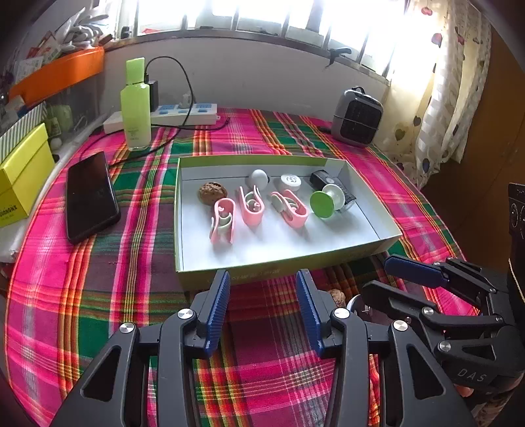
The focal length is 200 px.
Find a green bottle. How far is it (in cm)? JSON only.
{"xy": [134, 95], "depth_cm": 20.6}
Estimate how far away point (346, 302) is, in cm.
17.1
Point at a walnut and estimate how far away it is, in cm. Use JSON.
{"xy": [212, 191], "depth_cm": 20.0}
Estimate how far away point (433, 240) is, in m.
0.262
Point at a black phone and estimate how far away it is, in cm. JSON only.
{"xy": [92, 206], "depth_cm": 17.4}
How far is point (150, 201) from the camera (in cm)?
20.8
